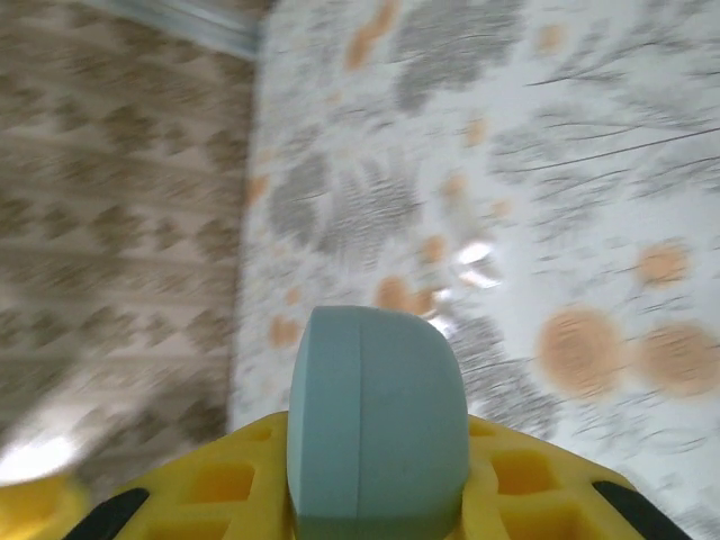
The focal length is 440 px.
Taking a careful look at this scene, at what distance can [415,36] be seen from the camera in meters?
0.329

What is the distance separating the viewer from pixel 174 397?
66.1cm

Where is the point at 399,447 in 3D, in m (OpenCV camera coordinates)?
(0.005, 0.024, 0.058)

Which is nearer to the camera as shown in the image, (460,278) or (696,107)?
(696,107)

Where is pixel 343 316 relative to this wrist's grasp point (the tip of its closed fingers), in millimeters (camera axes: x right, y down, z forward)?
(-4, -28, -22)

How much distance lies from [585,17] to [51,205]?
0.634m

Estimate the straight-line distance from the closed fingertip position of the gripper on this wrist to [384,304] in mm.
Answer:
243

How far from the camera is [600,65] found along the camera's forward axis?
0.207 metres

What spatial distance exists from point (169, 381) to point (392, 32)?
0.567 meters

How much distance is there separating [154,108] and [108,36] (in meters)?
0.106

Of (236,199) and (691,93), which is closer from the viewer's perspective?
(691,93)

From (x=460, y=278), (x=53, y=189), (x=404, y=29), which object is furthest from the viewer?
(x=53, y=189)

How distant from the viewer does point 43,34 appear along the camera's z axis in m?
0.563

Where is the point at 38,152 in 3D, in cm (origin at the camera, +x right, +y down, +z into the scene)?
(-42.1, -15.2, 56.4)

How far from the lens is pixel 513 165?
24.5 cm

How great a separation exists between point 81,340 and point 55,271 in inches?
3.87

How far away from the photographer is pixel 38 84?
56.2 centimetres

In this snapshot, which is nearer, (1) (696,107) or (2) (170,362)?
(1) (696,107)

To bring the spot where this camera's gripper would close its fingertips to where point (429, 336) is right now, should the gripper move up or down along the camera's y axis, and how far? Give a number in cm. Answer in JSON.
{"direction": "up", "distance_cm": 2.5}

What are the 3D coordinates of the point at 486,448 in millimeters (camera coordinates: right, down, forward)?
(21, 30, 74)

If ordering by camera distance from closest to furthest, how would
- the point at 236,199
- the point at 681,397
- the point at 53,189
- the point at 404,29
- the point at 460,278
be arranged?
the point at 681,397
the point at 460,278
the point at 404,29
the point at 53,189
the point at 236,199

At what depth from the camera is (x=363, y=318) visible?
71 mm

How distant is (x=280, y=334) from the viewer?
49.3 cm

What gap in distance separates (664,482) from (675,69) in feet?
0.548

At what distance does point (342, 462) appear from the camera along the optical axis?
5.7 cm

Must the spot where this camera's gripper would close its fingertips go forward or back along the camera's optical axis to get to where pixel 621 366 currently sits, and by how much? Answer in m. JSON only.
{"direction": "forward", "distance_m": 0.095}

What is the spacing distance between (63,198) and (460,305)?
1.858 ft
